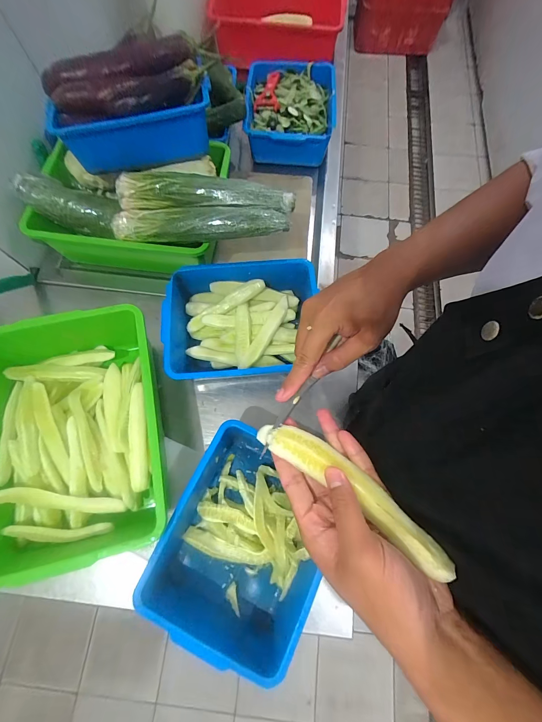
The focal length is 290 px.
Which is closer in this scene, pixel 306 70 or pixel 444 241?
pixel 444 241

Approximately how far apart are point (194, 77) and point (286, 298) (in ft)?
1.366

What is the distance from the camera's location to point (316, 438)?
0.939 ft

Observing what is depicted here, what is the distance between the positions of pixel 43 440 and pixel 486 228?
72.0cm

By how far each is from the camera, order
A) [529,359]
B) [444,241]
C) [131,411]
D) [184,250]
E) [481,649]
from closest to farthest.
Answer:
[529,359], [481,649], [444,241], [131,411], [184,250]

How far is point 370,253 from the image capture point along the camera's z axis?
1.837 m

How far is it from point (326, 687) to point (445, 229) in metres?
1.697

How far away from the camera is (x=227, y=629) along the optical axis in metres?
0.443

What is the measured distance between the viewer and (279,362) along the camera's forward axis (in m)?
0.617

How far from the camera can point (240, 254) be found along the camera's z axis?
2.419 ft

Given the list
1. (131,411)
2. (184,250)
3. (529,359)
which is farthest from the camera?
(184,250)

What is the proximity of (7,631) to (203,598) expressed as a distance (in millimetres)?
1440

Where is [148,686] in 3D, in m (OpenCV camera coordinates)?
(-0.491, 1.302, 1.178)

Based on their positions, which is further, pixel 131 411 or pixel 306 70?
pixel 306 70

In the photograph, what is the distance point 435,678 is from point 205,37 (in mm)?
1355

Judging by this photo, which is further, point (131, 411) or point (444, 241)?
point (131, 411)

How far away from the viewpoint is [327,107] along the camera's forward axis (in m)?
0.804

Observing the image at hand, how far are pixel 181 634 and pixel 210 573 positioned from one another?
10.6 cm

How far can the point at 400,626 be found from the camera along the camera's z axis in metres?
0.202

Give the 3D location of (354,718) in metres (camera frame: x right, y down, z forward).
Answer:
(0.320, 1.369, 1.129)

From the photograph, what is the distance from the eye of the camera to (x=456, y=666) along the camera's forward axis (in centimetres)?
20.3

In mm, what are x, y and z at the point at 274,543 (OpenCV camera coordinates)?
(6, 306, 496)

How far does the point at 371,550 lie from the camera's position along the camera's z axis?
212 millimetres
